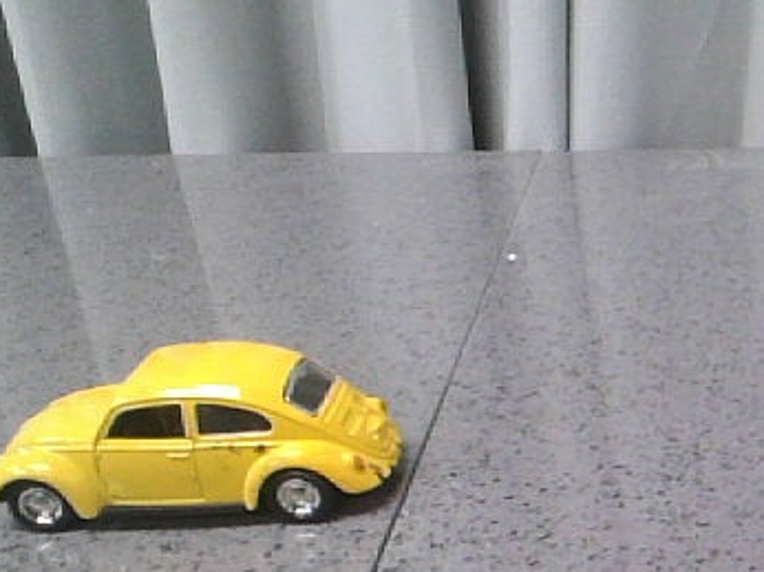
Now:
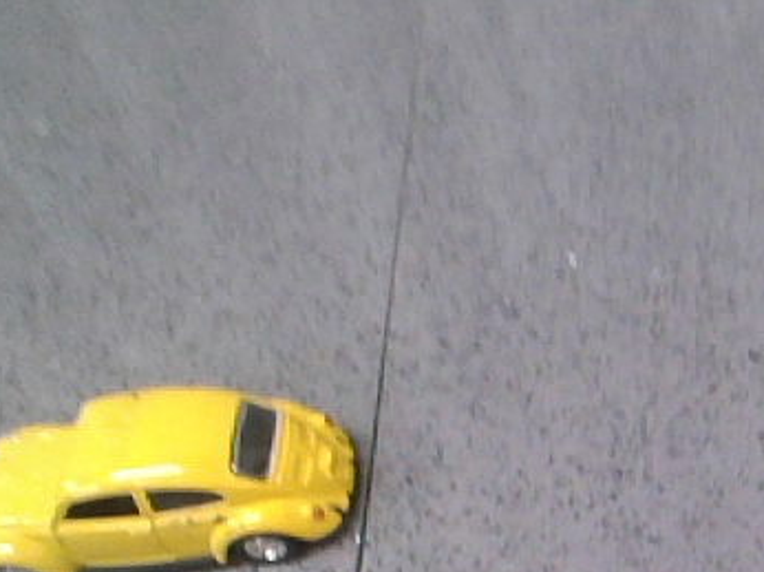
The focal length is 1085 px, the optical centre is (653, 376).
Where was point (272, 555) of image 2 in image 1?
[303, 511]
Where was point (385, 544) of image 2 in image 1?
[420, 515]
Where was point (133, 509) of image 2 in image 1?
[179, 429]
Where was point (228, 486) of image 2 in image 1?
[278, 411]
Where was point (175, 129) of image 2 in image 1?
[282, 261]
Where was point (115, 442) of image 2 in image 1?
[176, 373]
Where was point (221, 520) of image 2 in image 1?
[263, 450]
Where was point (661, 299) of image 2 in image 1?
[719, 369]
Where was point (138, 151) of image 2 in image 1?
[244, 272]
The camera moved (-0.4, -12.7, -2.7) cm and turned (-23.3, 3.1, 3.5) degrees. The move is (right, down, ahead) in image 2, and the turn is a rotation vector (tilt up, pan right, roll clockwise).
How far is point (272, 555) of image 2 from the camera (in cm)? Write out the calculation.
Same point in image 1: (303, 511)
Lens distortion: small
With the camera's turn undone = (303, 511) rotated by (23.3, -3.1, -3.5) degrees = (220, 84)
Shift in y = 84 − 555 = -471 px
Pixels from centre = 84 − 376 = -292 px
Depth = (focal length × move down − pixels from centre × move ahead) ÷ shift = (1085 × (-12.7) − (-292) × (-2.7)) ÷ (-471) = (-13779.5 − 788.4) ÷ (-471) = -14567.9 ÷ (-471) = 30.9 cm
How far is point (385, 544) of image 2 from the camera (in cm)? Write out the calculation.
Same point in image 1: (420, 515)
Lens distortion: small
With the camera's turn undone = (420, 515) rotated by (23.3, -3.1, -3.5) degrees = (345, 81)
Shift in y = 81 − 544 = -463 px
Pixels from centre = 81 − 376 = -295 px
Depth = (focal length × move down − pixels from centre × move ahead) ÷ shift = (1085 × (-12.7) − (-295) × (-2.7)) ÷ (-463) = (-13779.5 − 796.5) ÷ (-463) = -14576 ÷ (-463) = 31.5 cm
